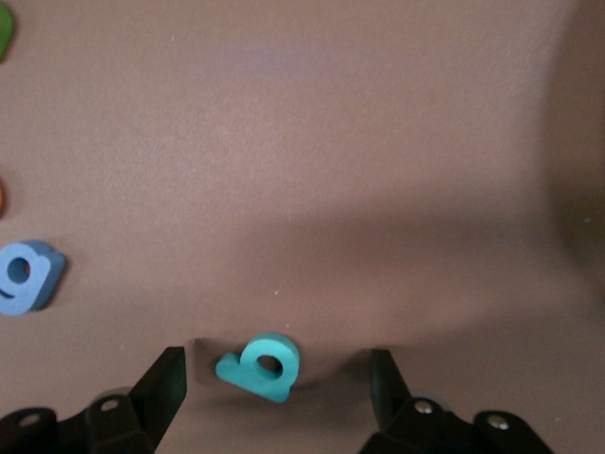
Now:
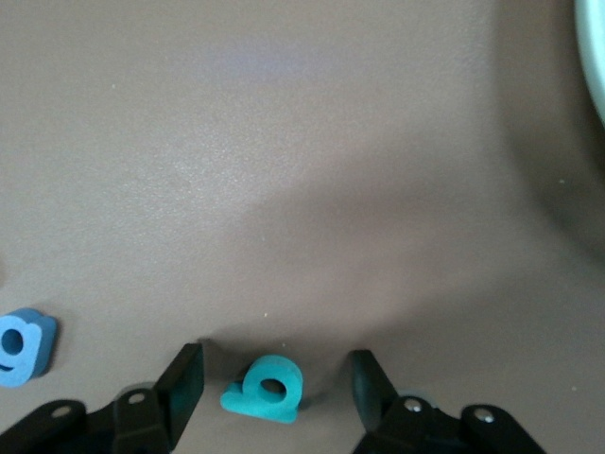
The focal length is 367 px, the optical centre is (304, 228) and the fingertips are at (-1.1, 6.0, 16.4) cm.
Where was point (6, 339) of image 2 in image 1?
[12, 266]
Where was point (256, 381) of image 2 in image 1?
[254, 355]
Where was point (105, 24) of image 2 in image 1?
out of view
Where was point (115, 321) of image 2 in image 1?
[125, 270]
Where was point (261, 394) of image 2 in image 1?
[257, 369]
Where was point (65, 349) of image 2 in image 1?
[69, 288]
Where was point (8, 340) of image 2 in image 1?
[14, 268]
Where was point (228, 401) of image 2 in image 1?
[223, 370]
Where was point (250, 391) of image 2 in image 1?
[247, 363]
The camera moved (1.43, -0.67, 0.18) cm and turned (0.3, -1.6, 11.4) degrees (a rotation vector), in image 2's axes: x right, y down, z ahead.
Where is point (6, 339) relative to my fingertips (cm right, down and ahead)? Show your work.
In image 1: (12, 266)
Lens distortion: small
Without the rotation = (12, 266) rotated by (-0.3, 1.6, -11.4) degrees = (41, 322)
Shift in x = 41 − 6 = 35 px
Pixels from centre = 41 − 304 = -263 px
Depth = (focal length × move right − pixels from centre × move ahead) / shift = (367 × 1.43 − (-263) × 0.18) / 35 = (524.81 − (-47.34)) / 35 = 572.15 / 35 = 16.3 cm
Right of the camera ≈ -13.4 cm
Down from the camera ≈ 5.0 cm
From the fingertips = (right, down, depth) − fingertips = (-13.4, 5.0, 16.3) − (-1.1, 6.0, 16.4) = (-12.3, -1.0, -0.1) cm
Between the fingers? no
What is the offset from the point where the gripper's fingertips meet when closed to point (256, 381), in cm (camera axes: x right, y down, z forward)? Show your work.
In image 1: (254, 355)
Lens distortion: small
Without the rotation = (254, 355) rotated by (-0.3, 1.6, -11.4) degrees = (290, 363)
Shift in x = 290 − 256 = 34 px
Pixels from centre = 290 − 304 = -14 px
Depth = (focal length × move right − pixels from centre × move ahead) / shift = (367 × 1.43 − (-14) × 0.18) / 34 = (524.81 − (-2.52)) / 34 = 527.33 / 34 = 15.5 cm
Right of the camera = (x − centre x) × depth / focal length = (256 − 304) × 15.5 / 367 = -2.0 cm
Down from the camera = (y − centre y) × depth / focal length = (381 − 228) × 15.5 / 367 = 6.5 cm
From the fingertips = (right, down, depth) − fingertips = (-2.0, 6.5, 15.5) − (-1.1, 6.0, 16.4) = (-0.9, 0.5, -0.9) cm
Between the fingers? yes
